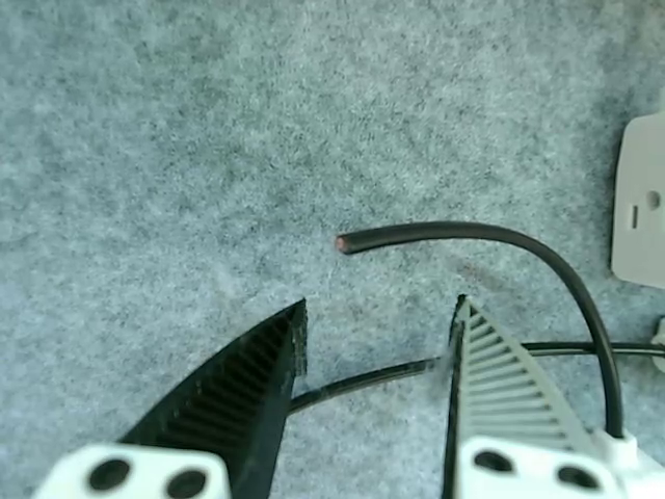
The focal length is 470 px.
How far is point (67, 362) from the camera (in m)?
0.132
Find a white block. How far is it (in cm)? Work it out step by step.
Location: (640, 203)
Opposite edges: (637, 117), (637, 283)
Apparent span = 283 - 117 = 166 px
True span: about 4.8 cm
Distance from the camera = focal length * true span / apparent span = 470 * 4.8 / 166 = 13.6 cm
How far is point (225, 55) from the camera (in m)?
0.127
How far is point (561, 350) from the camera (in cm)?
13.7
